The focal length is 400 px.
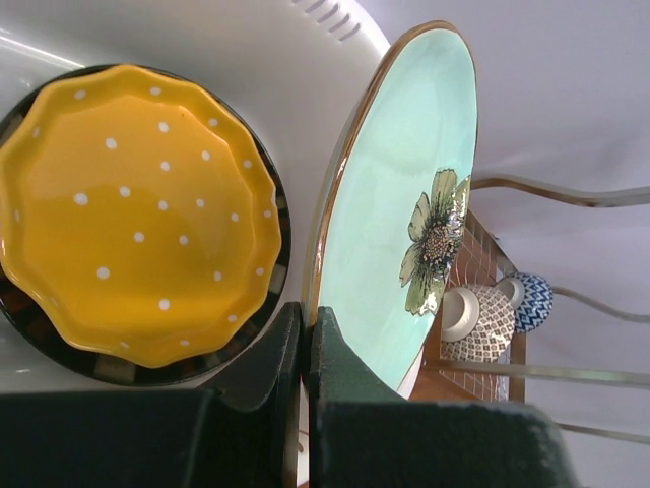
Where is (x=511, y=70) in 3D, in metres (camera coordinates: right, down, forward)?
(0.156, -0.153, 0.341)

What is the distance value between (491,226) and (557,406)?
40.6 cm

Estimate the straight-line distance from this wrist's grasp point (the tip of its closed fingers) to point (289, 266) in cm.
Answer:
21.9

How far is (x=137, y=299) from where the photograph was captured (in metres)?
0.252

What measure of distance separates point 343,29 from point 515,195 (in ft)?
1.629

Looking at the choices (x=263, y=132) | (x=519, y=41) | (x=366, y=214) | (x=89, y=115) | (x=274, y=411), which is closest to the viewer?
(x=274, y=411)

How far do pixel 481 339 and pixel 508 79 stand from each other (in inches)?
11.53

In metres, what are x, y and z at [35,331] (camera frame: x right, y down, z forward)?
(-0.162, 0.046, 0.214)

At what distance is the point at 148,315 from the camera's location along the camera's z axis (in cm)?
25.7

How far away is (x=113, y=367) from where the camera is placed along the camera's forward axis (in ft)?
0.790

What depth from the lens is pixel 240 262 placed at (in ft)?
1.045

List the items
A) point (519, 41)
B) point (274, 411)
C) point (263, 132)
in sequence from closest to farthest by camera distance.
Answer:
point (274, 411) < point (519, 41) < point (263, 132)

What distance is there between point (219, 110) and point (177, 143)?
1.74 inches

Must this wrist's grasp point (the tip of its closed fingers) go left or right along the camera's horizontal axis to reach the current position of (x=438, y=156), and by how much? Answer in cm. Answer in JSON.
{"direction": "right", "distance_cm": 6.5}

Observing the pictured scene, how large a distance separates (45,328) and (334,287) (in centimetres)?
17.1

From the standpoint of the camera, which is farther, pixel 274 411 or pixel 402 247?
pixel 402 247

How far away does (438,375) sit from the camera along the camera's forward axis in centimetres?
52.0

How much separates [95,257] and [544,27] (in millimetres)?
347

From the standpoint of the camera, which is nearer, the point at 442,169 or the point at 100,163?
the point at 442,169

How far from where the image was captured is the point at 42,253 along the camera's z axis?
0.698 feet

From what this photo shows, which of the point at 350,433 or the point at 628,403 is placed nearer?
the point at 350,433

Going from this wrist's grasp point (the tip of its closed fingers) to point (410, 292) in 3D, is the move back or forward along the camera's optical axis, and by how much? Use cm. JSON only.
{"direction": "forward", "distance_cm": 8.3}

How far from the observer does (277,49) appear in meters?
0.282

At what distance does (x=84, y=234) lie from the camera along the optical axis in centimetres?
23.1

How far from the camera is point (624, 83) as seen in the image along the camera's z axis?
1.164 ft

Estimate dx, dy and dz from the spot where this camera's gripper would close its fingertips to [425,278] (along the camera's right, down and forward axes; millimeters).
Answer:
(64, -6, 89)

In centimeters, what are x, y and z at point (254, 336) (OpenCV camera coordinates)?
(-6.3, 7.2, 32.4)
